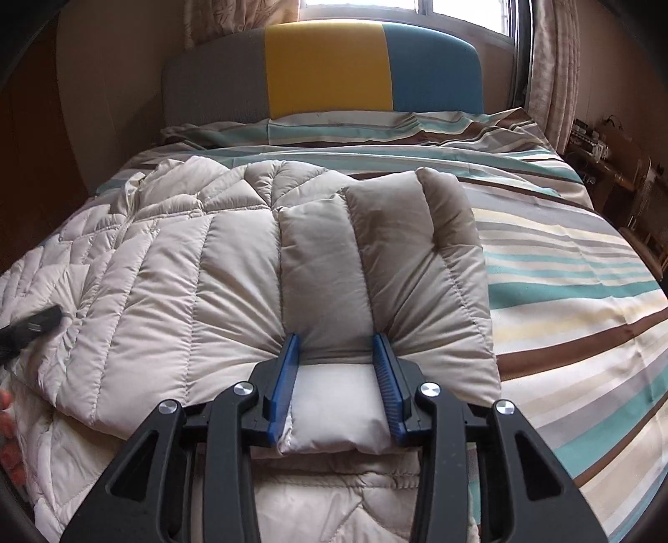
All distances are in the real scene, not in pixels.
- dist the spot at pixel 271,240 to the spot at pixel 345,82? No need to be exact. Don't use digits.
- Seventy-five centimetres
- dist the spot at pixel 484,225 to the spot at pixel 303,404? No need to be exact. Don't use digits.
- Twenty centimetres
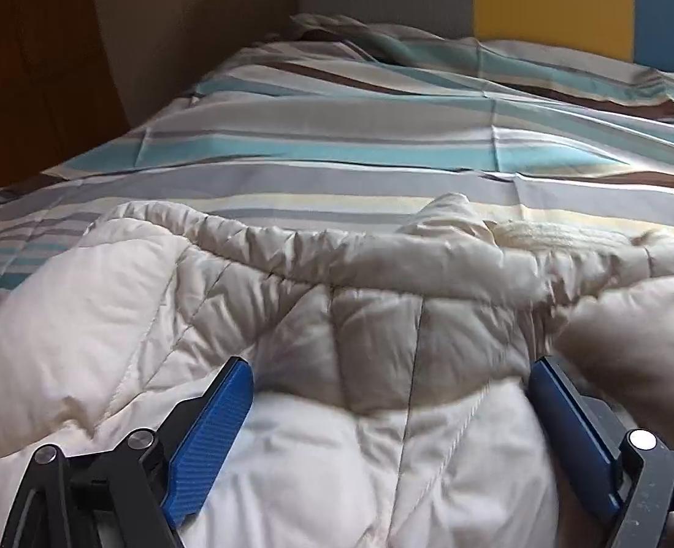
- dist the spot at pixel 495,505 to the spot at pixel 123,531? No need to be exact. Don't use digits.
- Eight centimetres
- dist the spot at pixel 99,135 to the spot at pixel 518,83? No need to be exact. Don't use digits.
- One hundred forty-six centimetres
